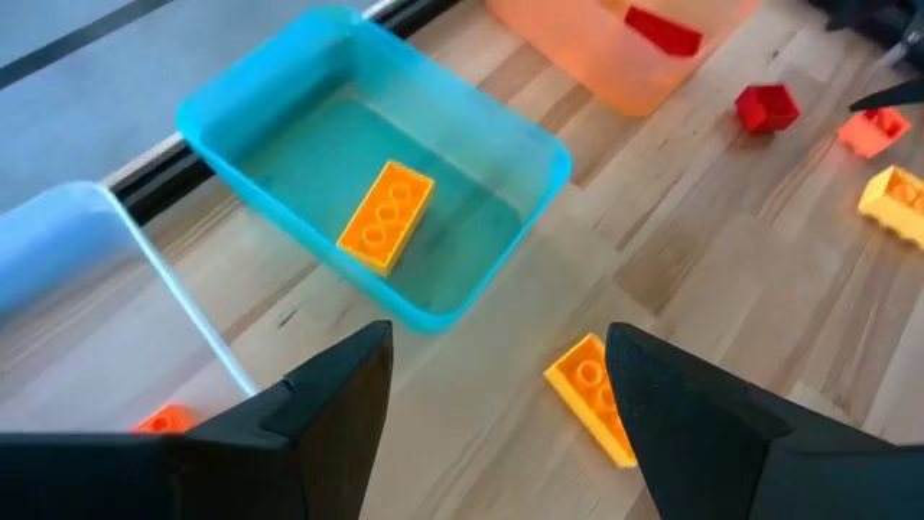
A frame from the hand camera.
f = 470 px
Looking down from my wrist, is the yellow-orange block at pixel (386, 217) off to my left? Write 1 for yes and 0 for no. 1
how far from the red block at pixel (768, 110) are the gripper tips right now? 35.5 cm
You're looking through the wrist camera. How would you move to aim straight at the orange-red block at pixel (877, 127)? right by 30.8 cm / up by 3.3 cm
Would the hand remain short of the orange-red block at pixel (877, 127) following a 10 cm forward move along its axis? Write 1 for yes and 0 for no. 1
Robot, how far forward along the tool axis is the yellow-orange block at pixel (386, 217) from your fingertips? 17.6 cm
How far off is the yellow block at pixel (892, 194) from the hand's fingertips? 37.6 cm
